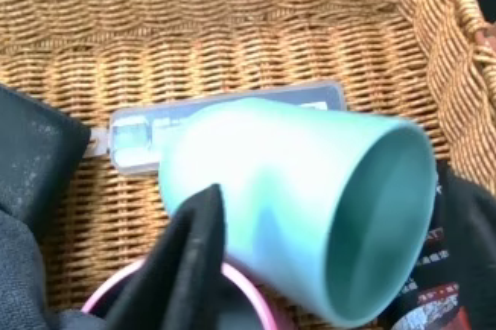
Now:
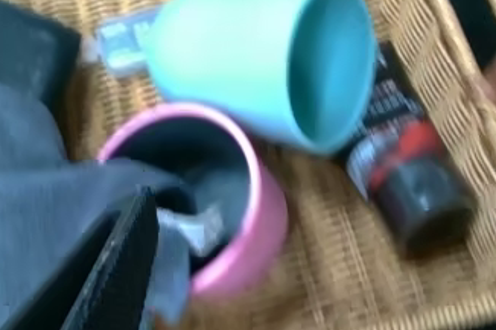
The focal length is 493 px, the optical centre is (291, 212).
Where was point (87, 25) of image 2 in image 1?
[102, 114]
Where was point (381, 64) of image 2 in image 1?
[438, 197]
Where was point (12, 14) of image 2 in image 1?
[15, 102]
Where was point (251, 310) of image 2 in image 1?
out of view
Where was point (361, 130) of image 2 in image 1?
[409, 285]
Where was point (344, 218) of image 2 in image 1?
out of view
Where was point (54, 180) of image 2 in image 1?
out of view
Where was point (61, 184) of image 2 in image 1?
out of view
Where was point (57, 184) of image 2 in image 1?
out of view
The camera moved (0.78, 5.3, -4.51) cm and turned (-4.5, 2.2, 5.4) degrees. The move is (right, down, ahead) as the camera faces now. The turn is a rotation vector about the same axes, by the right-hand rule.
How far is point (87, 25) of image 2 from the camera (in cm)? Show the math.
In image 1: (102, 114)
Lens distortion: small
Corrected for the turn = (102, 114) rotated by (4.5, -2.2, -5.4) degrees = (66, 91)
Shift in y = 91 - 25 = 66 px
Pixels from centre = 91 - 212 = -121 px
Depth = (focal length * move down - pixels from centre * move ahead) / shift = (493 * 5.3 - (-121) * (-4.51)) / 66 = (2612.9 - 545.71) / 66 = 2067.19 / 66 = 31.3 cm
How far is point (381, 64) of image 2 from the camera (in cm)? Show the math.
In image 1: (438, 197)
Lens distortion: small
Corrected for the turn = (438, 197) rotated by (4.5, -2.2, -5.4) degrees = (415, 146)
Shift in y = 146 - 64 = 82 px
Pixels from centre = 146 - 212 = -66 px
Depth = (focal length * move down - pixels from centre * move ahead) / shift = (493 * 5.3 - (-66) * (-4.51)) / 82 = (2612.9 - 297.66) / 82 = 2315.24 / 82 = 28.2 cm
